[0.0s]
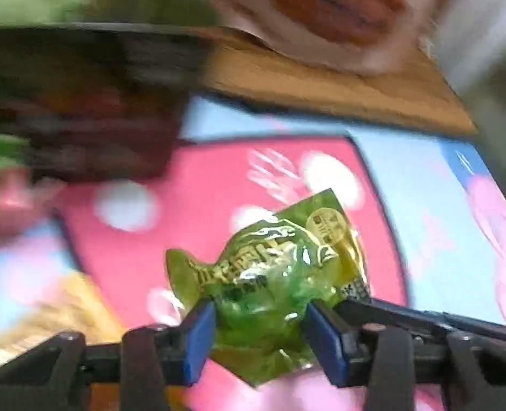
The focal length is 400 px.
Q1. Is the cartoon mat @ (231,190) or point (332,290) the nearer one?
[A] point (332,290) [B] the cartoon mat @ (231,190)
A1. A

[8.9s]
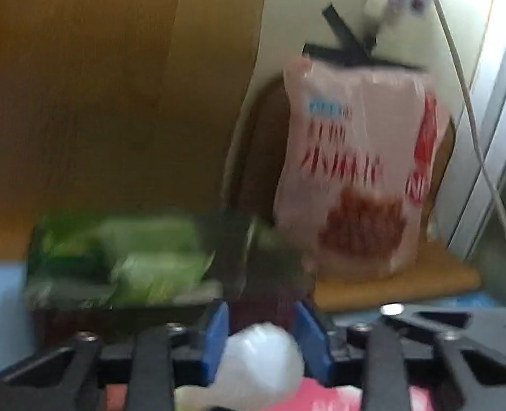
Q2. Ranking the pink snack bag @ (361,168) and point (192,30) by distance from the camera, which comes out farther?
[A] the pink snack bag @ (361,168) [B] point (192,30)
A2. A

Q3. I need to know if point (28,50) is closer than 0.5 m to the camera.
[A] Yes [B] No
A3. A

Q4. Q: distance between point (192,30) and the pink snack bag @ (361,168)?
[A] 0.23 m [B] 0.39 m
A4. A

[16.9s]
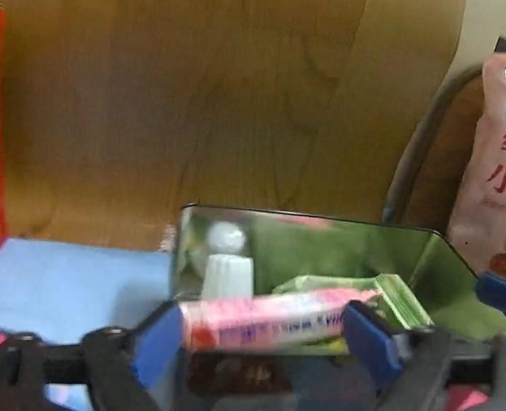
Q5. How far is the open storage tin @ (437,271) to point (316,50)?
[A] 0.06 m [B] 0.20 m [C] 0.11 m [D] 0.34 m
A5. B

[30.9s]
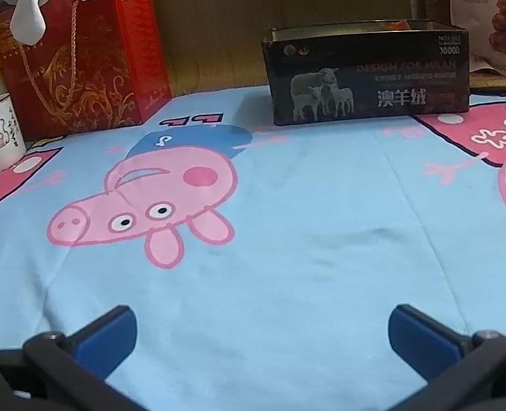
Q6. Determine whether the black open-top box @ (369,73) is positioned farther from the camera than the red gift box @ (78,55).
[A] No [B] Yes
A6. A

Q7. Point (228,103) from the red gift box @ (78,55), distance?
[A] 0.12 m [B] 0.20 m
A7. B

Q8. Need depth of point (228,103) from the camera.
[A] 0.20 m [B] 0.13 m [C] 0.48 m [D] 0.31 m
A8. C

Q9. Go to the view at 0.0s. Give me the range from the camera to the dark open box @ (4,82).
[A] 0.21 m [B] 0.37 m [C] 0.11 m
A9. C

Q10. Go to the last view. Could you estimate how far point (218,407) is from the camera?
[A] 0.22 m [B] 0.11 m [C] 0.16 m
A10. C

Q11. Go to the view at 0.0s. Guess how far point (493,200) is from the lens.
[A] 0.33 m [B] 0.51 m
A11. A

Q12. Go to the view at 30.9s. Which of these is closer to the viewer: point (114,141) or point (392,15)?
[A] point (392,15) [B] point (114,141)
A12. B

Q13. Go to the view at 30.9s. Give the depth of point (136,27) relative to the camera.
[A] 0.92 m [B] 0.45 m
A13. B

